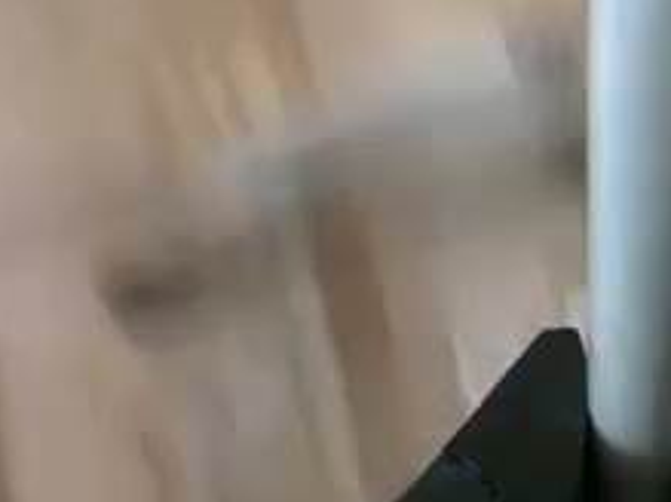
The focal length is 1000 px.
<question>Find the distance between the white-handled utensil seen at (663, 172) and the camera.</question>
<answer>roughly 6.2 cm</answer>
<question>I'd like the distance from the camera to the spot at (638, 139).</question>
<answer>roughly 6.2 cm</answer>
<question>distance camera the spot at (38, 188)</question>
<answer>roughly 28.5 cm</answer>
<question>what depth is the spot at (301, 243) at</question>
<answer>roughly 26.5 cm</answer>
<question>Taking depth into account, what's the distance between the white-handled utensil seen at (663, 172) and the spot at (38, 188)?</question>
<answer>roughly 24.4 cm</answer>
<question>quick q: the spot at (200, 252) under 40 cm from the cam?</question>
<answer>yes</answer>
